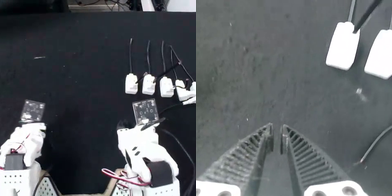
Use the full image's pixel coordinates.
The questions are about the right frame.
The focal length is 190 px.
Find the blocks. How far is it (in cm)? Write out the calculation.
Position in the image: (343, 46)
Opposite edges: (331, 41), (357, 48)
Size in pixels = sqrt((357 - 331)^2 + (48 - 41)^2) = 27 px
Physical size: about 3.2 cm
Depth = focal length * physical size / size in pixels = 190 * 3.2 / 27 = 22.5 cm
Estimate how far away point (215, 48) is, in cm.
24.1
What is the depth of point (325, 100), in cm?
21.1
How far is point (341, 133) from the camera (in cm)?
19.8
